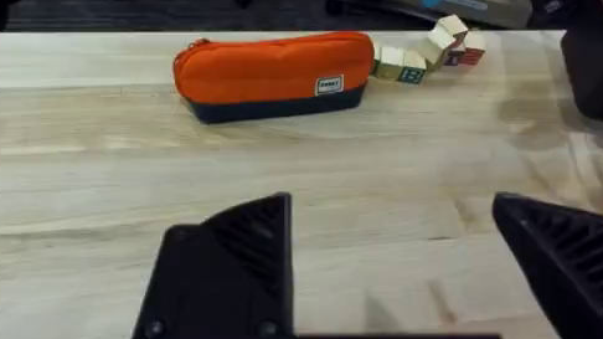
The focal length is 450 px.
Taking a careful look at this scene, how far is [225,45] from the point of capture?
19.12 inches

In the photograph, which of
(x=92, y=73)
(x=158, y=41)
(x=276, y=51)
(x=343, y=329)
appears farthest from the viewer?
(x=158, y=41)

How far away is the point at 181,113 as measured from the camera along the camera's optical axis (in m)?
0.541

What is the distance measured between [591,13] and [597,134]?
15.9 cm

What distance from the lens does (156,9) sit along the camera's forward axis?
1838 millimetres

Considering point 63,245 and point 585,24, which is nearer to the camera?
point 63,245

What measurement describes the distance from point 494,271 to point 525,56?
1.155 feet

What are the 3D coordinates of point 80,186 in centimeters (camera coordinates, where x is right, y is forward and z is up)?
(-23.5, 47.6, -1.8)

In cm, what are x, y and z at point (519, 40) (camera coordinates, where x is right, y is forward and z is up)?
(32.9, 68.9, 19.5)

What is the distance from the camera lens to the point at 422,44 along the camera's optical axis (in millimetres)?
591

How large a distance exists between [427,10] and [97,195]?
1827 millimetres

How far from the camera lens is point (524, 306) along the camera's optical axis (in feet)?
1.569

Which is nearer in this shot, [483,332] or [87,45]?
[483,332]

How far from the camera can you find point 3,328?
0.398 m

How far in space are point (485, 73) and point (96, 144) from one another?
1.709ft

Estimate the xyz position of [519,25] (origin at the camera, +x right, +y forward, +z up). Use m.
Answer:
(0.954, 2.003, 0.630)

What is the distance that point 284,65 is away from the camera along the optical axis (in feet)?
1.624

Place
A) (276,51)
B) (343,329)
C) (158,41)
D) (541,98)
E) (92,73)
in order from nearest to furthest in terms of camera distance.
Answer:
1. (343,329)
2. (276,51)
3. (92,73)
4. (158,41)
5. (541,98)

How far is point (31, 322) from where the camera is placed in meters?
0.404

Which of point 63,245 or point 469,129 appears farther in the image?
point 469,129

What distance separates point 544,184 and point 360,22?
1527 mm

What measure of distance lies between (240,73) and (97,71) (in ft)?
0.649

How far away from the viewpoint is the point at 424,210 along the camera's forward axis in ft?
1.704
